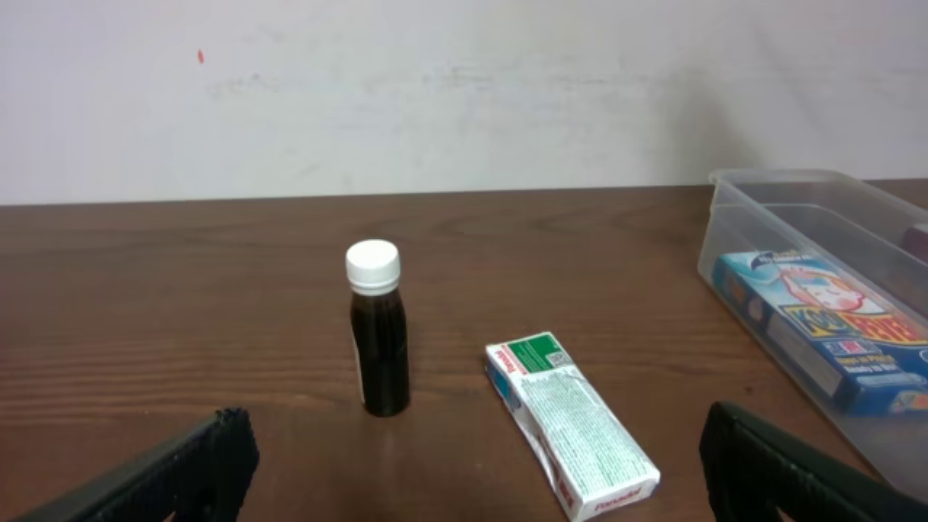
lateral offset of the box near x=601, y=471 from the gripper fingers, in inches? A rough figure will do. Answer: Close to 3 inches to the right.
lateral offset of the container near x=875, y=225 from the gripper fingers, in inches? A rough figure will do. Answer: Close to 13 inches to the right.
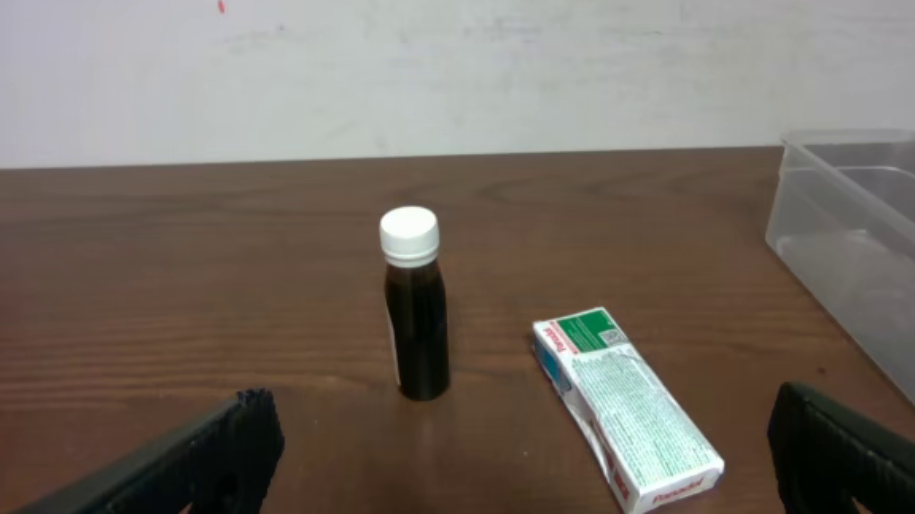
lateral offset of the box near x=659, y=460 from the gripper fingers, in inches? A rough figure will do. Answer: Close to 3 inches to the right.
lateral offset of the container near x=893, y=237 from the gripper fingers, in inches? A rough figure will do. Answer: Close to 9 inches to the right.
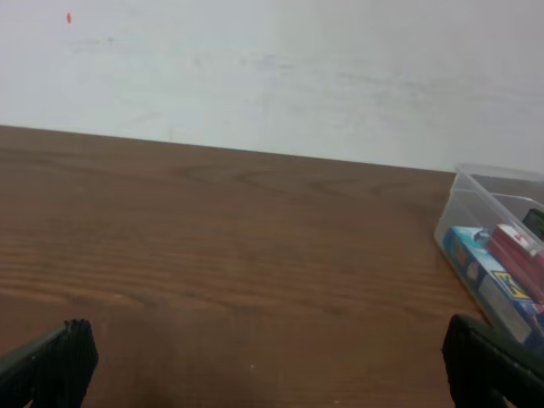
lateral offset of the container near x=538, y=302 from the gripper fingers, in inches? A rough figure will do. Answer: Close to 9 inches to the right.
